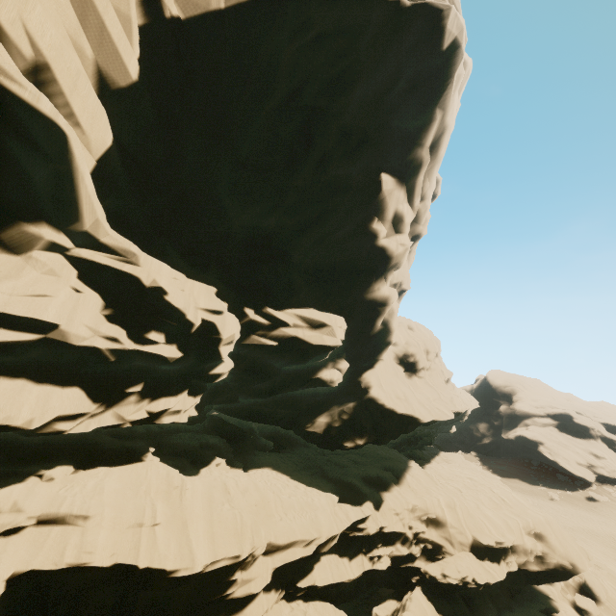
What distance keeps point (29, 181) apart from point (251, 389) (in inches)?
638

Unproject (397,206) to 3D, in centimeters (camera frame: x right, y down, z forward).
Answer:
(653, -737, 2236)

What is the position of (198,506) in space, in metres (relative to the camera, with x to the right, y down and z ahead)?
(-4.49, 8.17, 12.66)

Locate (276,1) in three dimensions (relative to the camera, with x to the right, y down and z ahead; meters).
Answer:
(-1.48, -14.53, 14.60)

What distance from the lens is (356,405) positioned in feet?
76.7

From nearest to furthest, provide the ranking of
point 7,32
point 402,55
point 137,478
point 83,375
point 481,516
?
point 7,32 < point 83,375 < point 137,478 < point 402,55 < point 481,516

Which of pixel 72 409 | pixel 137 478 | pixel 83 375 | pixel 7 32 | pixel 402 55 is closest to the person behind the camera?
pixel 7 32

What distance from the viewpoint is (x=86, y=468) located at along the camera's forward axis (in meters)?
11.6

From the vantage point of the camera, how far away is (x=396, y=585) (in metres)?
19.7

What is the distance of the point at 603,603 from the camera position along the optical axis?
83.0 feet

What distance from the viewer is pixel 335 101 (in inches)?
682

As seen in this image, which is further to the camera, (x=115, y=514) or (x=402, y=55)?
(x=402, y=55)

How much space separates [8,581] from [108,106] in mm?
14663

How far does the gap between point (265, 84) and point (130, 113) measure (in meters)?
7.51

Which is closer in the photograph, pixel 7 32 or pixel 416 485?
pixel 7 32

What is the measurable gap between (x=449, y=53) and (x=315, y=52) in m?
8.80

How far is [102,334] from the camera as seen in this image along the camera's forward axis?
9719 millimetres

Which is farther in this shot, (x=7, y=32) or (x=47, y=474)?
(x=47, y=474)

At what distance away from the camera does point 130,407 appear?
1177 cm

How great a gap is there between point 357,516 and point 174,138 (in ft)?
74.3

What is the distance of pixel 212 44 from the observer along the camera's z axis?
44.9 ft

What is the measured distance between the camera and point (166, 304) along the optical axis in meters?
11.3

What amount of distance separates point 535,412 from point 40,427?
8299 centimetres
